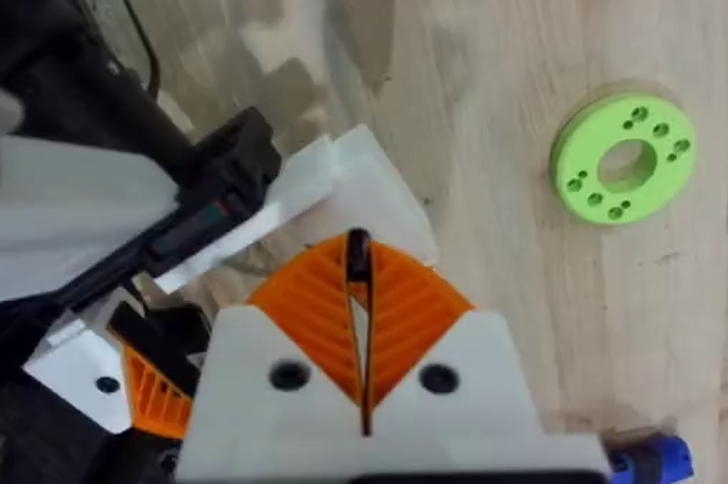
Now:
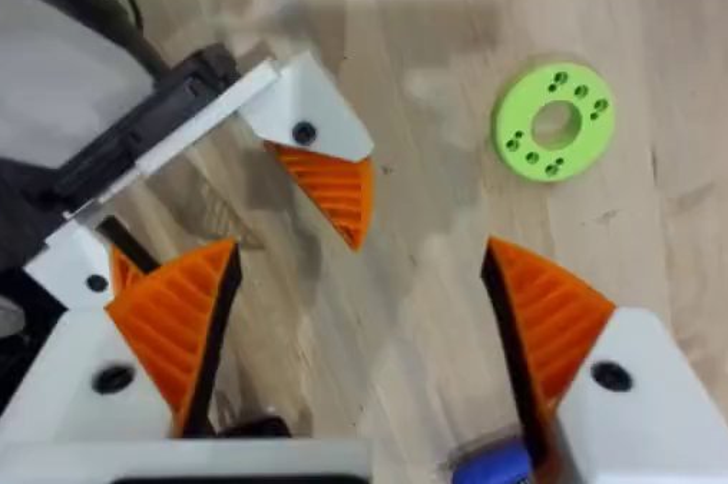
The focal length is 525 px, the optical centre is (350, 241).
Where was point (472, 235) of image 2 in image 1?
[515, 271]
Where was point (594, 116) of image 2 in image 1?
[671, 158]
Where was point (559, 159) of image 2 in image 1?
[625, 202]
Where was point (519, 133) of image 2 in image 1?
[583, 173]
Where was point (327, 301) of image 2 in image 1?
hidden
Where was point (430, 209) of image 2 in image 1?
[472, 244]
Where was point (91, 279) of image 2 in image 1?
[100, 381]
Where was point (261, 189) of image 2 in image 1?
hidden
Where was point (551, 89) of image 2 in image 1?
[626, 126]
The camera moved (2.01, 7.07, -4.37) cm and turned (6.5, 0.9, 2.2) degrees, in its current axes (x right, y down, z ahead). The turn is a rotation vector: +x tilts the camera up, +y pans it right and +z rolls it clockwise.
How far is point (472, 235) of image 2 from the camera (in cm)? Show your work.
Match in image 1: (515, 271)
Lens distortion: small
With the camera's turn undone = (515, 271) rotated by (-6.5, -0.9, -2.2) degrees = (510, 325)
Parallax in y = 325 − 235 = 90 px
Pixels from centre = 325 − 241 = 84 px
Depth = (focal length × move down − pixels from centre × move ahead) / parallax = (525 × 7.07 − 84 × (-4.37)) / 90 = (3711.75 − (-367.08)) / 90 = 4078.83 / 90 = 45.3 cm
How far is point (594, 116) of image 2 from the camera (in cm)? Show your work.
Match in image 1: (671, 158)
Lens distortion: small
With the camera's turn undone = (671, 158) rotated by (-6.5, -0.9, -2.2) degrees = (654, 207)
Parallax in y = 207 − 116 = 91 px
Pixels from centre = 207 − 241 = -34 px
Depth = (focal length × move down − pixels from centre × move ahead) / parallax = (525 × 7.07 − (-34) × (-4.37)) / 91 = (3711.75 − 148.58) / 91 = 3563.17 / 91 = 39.2 cm
